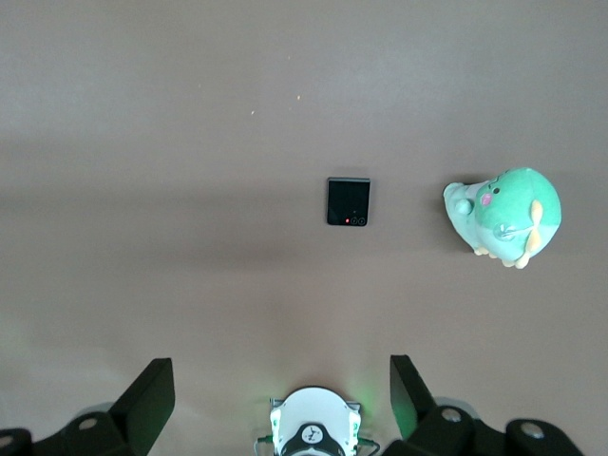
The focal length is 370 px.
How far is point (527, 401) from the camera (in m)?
0.731
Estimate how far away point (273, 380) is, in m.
0.760
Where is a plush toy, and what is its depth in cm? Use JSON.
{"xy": [507, 216], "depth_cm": 46.5}
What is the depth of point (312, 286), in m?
0.697
